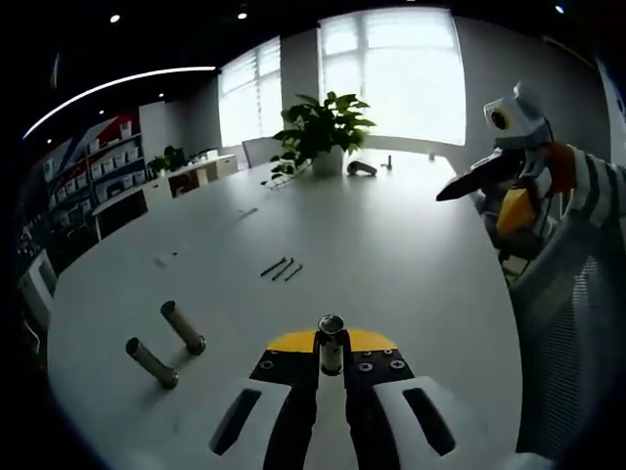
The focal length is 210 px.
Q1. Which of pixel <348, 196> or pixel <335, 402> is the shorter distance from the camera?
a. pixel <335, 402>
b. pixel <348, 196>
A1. a

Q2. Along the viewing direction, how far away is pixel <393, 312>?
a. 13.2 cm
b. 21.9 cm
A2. b

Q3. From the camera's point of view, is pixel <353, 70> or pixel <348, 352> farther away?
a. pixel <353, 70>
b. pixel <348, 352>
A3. a

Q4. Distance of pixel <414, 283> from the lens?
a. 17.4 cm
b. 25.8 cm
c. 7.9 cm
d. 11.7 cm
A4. b

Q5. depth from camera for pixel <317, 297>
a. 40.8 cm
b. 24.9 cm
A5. b

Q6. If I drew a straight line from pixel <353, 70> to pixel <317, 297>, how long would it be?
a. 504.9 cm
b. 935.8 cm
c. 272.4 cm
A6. c

